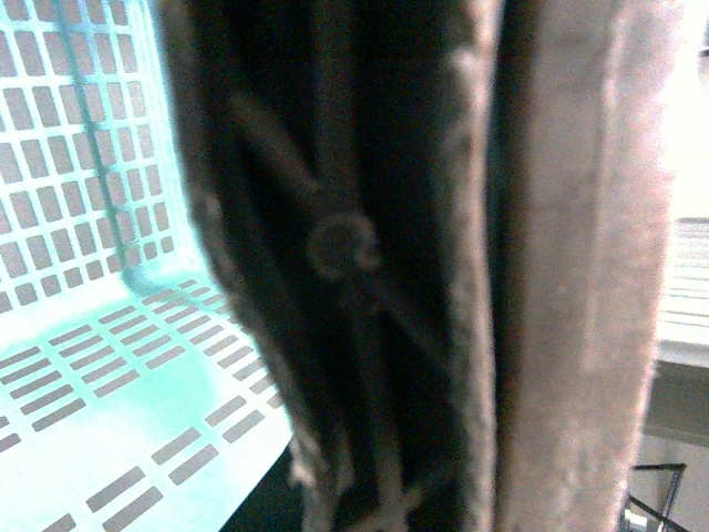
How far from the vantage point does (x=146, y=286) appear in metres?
0.32

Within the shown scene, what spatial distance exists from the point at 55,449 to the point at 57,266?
0.404 ft

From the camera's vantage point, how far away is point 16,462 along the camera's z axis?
19.9 centimetres

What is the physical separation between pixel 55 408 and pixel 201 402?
74mm

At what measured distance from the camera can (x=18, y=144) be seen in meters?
0.24

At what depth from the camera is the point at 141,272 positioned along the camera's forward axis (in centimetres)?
31.5

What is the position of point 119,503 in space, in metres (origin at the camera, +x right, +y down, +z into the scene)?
(-0.098, 0.097, 0.183)

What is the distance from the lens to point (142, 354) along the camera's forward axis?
10.25 inches

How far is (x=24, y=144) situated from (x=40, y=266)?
7.3cm

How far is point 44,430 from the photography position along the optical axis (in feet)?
0.70

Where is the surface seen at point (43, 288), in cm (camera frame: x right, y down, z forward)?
(-19.5, 1.0, 27.5)

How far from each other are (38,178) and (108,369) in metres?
0.12

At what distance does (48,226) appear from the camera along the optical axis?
0.876 feet

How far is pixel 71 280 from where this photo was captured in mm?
284
